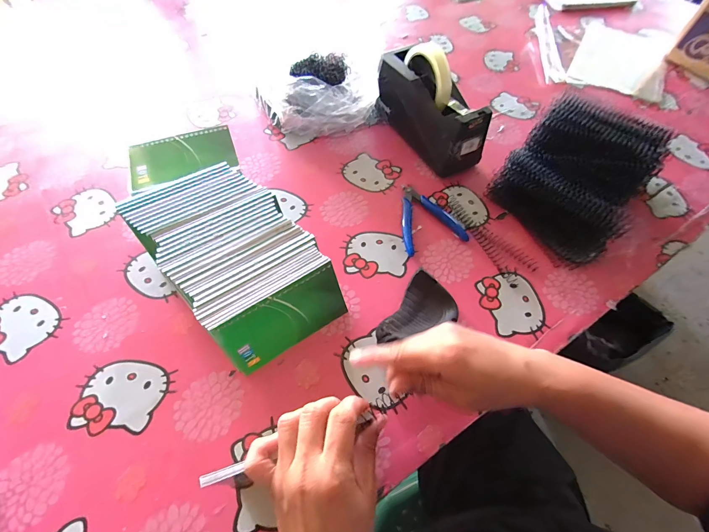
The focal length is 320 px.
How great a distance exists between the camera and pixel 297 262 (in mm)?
328

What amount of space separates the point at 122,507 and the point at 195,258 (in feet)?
0.751

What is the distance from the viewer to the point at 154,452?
11.94 inches

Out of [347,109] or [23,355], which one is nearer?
[23,355]

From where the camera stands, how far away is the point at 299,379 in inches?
13.35

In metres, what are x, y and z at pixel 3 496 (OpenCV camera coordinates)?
(-0.310, 0.204, 0.281)

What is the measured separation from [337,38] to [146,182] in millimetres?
571

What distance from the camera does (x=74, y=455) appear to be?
299 mm

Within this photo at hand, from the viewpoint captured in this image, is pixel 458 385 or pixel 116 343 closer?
pixel 458 385

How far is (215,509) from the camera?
11.08 inches

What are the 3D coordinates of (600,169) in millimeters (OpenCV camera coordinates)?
(322, -127, 417)

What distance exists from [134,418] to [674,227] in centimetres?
70.0

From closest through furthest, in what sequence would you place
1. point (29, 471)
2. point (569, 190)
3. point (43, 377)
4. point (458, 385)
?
point (458, 385) < point (29, 471) < point (43, 377) < point (569, 190)

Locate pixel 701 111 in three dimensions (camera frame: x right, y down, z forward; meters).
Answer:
(0.614, -0.274, 0.565)

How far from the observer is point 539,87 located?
614 millimetres

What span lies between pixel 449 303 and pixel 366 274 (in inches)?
4.15

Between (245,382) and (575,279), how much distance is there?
16.48 inches

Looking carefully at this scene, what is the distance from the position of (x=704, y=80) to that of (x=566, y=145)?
45.8 cm

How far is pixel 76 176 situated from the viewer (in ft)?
1.556

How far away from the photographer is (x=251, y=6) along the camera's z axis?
79.7 cm

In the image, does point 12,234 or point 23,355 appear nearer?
point 23,355

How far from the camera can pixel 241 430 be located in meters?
0.314

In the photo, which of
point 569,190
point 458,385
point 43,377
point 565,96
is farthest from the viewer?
point 565,96
